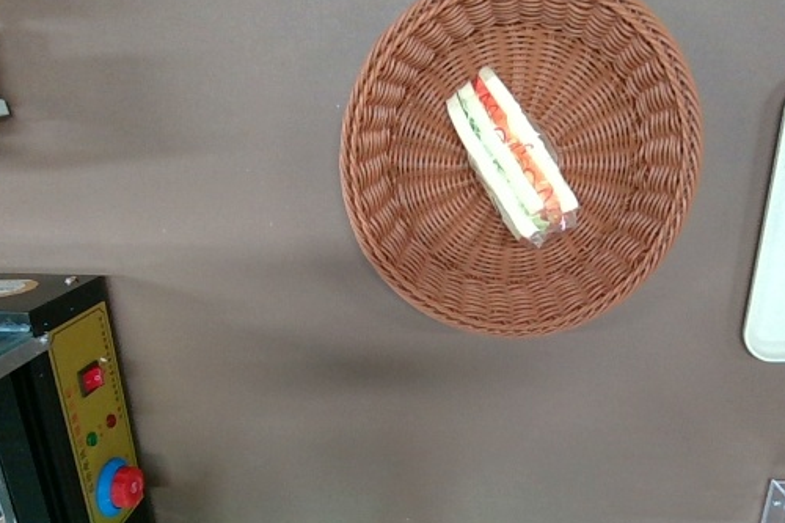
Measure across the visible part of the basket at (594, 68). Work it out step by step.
True size: about 28.9 cm
Opposite edges: (341, 151), (701, 151)
Size in pixels = 701 - 341 = 360 px
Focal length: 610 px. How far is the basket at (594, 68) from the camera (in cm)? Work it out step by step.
Distance = focal length * true size / size in pixels = 610 * 28.9 / 360 = 49.0 cm
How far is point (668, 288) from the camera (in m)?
0.59
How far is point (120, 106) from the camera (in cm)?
53.9
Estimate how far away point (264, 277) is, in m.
0.59
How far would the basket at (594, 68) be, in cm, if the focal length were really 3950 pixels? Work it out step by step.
Distance = focal length * true size / size in pixels = 3950 * 28.9 / 360 = 317.1 cm
